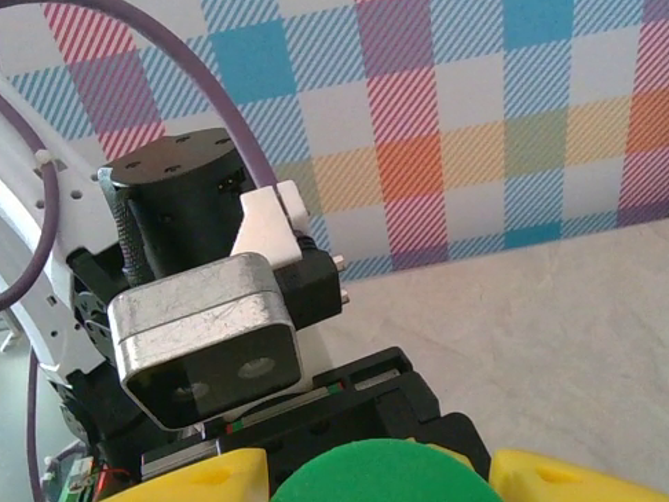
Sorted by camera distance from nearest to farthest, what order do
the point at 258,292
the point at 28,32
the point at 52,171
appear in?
the point at 258,292 < the point at 52,171 < the point at 28,32

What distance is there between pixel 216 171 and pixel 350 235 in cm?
59.5

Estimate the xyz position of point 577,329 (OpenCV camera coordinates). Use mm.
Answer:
(270, 87, 594)

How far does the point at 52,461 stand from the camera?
551 mm

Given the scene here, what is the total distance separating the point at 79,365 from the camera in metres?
0.441

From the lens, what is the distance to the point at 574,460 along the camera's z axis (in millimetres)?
460

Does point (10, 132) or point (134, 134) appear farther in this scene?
point (134, 134)

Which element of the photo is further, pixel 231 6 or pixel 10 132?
pixel 231 6

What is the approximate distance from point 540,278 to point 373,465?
26.18 inches

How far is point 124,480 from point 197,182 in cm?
41.3

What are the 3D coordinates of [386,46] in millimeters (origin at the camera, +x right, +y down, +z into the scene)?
(62, -247, 663)

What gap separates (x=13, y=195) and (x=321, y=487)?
292mm

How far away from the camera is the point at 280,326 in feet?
0.424

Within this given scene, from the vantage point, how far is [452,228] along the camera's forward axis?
2.640ft

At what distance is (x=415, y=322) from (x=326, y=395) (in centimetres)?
48.5

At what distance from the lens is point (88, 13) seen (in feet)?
2.035

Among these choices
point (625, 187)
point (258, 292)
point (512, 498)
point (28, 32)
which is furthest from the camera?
point (625, 187)

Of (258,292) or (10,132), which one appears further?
(10,132)

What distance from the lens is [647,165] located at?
2.560ft

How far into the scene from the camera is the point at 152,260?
0.215 meters

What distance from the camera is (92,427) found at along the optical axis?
46.7cm

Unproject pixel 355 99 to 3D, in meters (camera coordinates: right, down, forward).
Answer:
(0.027, -0.191, 0.693)

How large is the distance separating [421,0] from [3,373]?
2.340 ft
